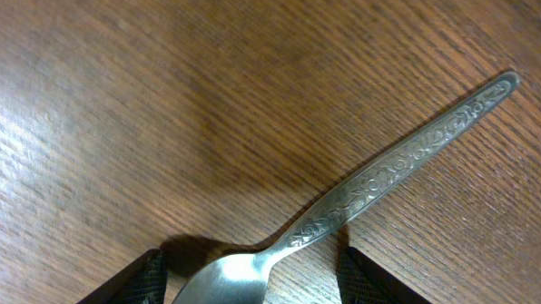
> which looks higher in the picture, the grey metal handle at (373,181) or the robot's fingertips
The grey metal handle at (373,181)
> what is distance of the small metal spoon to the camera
9.4 cm
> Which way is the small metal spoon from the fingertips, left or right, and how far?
0.9 cm to the left
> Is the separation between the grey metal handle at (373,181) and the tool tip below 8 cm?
Yep
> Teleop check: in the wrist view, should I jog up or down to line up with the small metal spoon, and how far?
0.8 cm down
